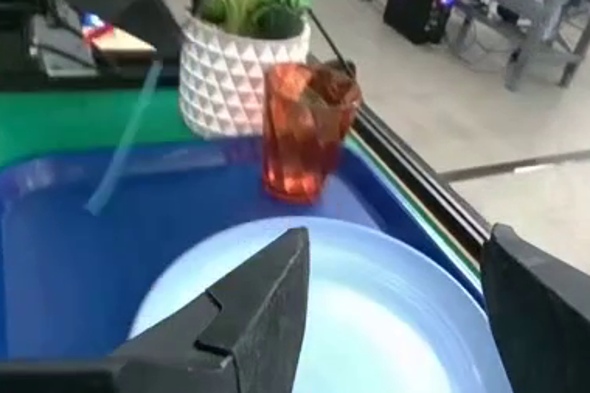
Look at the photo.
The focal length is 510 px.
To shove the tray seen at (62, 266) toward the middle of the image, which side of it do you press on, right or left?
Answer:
left
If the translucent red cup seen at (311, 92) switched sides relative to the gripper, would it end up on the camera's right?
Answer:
yes
